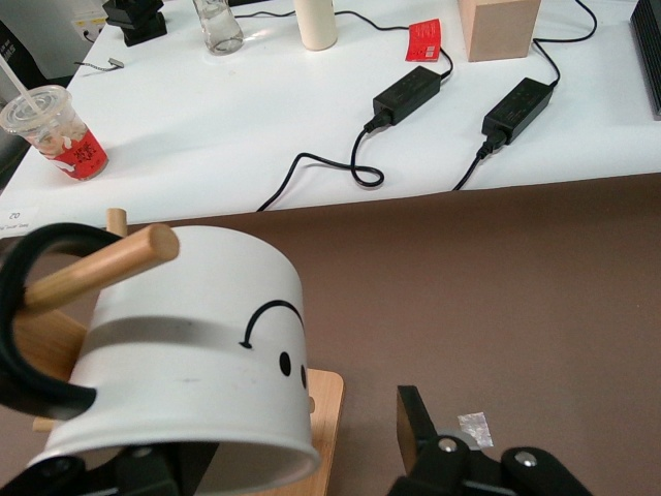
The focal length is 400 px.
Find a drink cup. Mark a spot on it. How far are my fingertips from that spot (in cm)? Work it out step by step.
Where the fingertips would meet: at (308, 403), depth ≈ 16.4 cm
Drink cup: at (56, 129), depth ≈ 56.4 cm
Forward = object depth - fingertip depth = 56.4 - 16.4 = 40.0 cm
Right of the fingertips ≈ -38.4 cm
Down from the fingertips ≈ -23.7 cm
Straight-line distance = √(forward² + right² + down²) = √(40.0² + (-38.4)² + (-23.7)²) = 60.3 cm
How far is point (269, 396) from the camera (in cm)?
13.2
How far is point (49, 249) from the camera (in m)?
0.12
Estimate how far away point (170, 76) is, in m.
0.77
